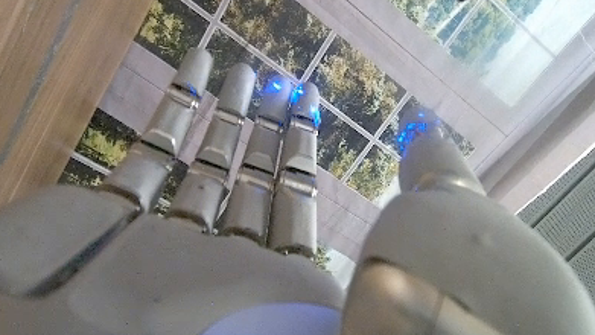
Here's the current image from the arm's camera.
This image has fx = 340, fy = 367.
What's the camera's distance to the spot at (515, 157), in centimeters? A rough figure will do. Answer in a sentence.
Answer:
The spot at (515, 157) lies at roughly 75 centimeters from the camera.
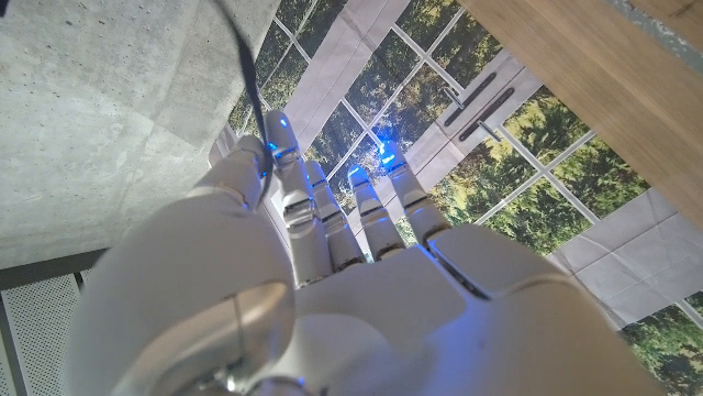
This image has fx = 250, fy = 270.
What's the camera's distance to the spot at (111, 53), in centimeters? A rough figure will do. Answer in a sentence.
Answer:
The spot at (111, 53) lies at roughly 63 centimeters from the camera.
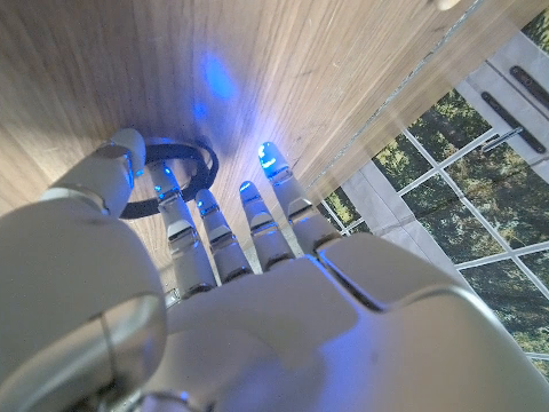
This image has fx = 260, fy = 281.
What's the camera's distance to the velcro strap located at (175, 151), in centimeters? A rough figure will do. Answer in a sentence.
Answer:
The velcro strap located at (175, 151) lies at roughly 15 centimeters from the camera.
